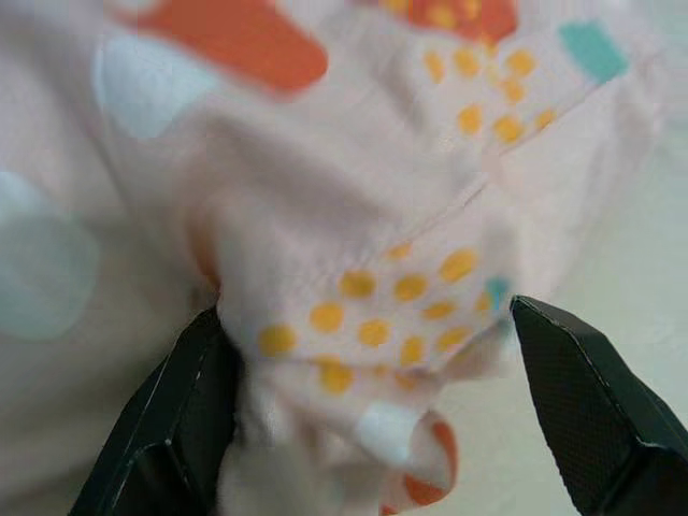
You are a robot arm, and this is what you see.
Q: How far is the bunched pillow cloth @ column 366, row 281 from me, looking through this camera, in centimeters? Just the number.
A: 8.2
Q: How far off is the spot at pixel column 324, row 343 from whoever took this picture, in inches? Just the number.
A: 3.2
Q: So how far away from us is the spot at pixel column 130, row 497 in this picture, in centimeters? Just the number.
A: 6.2
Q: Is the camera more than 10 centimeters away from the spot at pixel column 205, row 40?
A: no
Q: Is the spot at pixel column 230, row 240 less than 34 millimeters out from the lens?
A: no
